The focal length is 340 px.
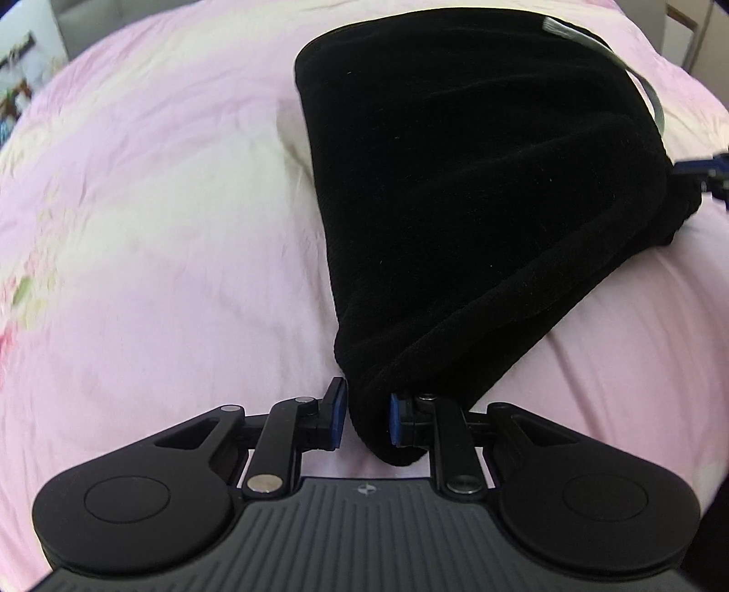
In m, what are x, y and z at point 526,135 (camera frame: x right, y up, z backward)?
(0.089, 0.093, -0.155)

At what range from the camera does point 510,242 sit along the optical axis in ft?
0.45

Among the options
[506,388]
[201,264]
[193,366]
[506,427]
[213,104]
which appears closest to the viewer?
[506,427]

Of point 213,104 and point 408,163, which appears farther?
point 213,104

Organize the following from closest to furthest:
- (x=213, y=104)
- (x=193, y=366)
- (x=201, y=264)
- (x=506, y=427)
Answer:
(x=506, y=427), (x=193, y=366), (x=201, y=264), (x=213, y=104)

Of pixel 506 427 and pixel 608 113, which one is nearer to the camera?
pixel 506 427

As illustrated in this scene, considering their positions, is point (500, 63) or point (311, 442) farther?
point (500, 63)

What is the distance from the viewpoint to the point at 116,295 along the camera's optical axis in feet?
0.59

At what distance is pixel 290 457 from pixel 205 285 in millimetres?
138

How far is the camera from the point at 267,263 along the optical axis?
17.8cm

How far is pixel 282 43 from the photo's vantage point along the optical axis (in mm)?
322

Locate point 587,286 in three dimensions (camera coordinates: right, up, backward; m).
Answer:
(0.112, 0.009, -0.144)

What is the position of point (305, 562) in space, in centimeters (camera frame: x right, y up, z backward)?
(-1.0, -4.1, -4.1)

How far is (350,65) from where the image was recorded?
6.55 inches

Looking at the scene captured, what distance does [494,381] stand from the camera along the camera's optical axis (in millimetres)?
132

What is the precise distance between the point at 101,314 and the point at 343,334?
0.17 metres

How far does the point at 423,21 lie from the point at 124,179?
0.29 metres

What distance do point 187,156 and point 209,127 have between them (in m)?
0.04

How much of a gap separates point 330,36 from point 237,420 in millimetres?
252

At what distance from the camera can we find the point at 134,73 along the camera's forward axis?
37.3cm

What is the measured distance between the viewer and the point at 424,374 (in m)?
0.12

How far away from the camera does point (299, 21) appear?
1.173 feet

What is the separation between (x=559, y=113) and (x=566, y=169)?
0.186 feet
